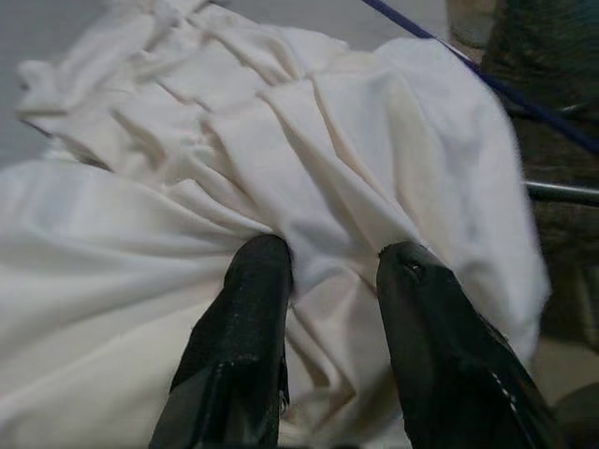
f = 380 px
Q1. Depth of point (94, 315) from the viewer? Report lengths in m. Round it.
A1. 0.10 m

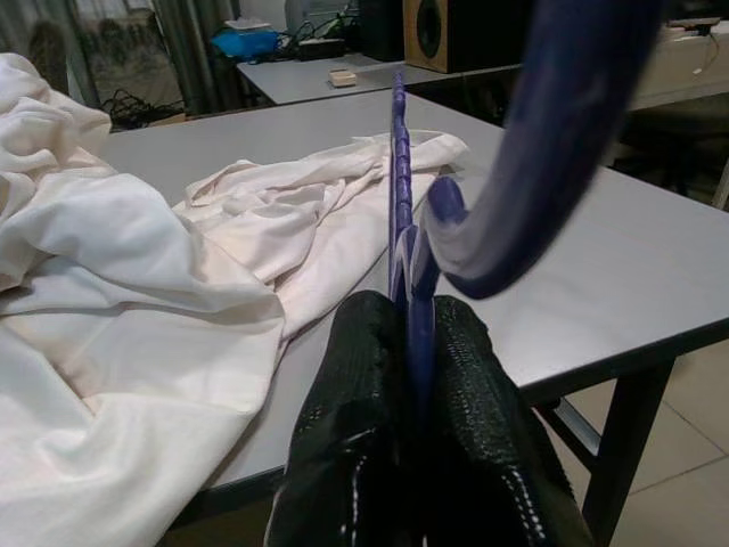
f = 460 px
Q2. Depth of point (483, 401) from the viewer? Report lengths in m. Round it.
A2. 0.06 m

